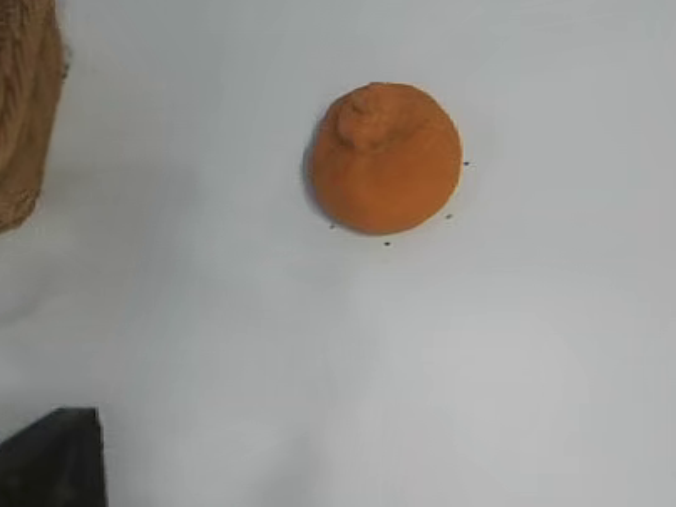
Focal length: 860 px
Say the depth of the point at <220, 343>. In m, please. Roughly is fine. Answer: 0.45 m
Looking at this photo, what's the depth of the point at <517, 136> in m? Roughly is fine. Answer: 0.48 m
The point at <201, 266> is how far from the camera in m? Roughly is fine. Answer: 0.47 m
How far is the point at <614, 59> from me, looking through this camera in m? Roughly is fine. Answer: 0.50 m
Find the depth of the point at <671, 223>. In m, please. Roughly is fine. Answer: 0.44 m
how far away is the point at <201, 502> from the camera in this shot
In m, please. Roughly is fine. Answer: 0.41 m
